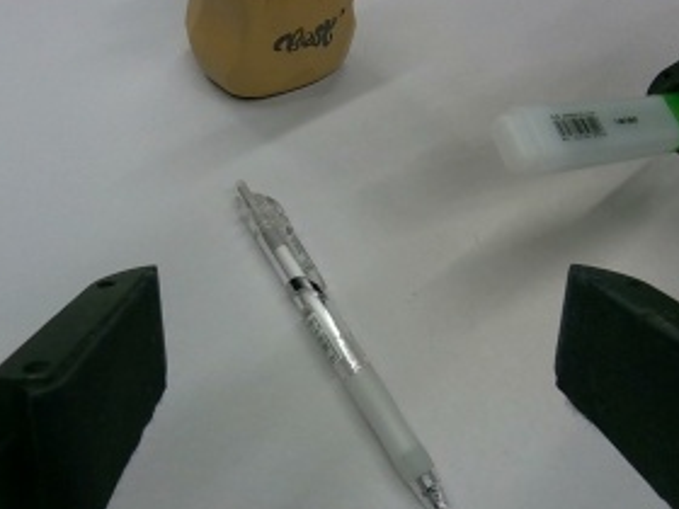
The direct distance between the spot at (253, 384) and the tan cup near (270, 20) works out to 6 in.
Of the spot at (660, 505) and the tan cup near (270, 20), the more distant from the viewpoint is the tan cup near (270, 20).
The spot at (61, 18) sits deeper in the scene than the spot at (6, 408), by 8 in.
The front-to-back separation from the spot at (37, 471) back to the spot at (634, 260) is 7 in.
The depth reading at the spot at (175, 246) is 8 in.
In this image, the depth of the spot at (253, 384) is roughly 7 in.
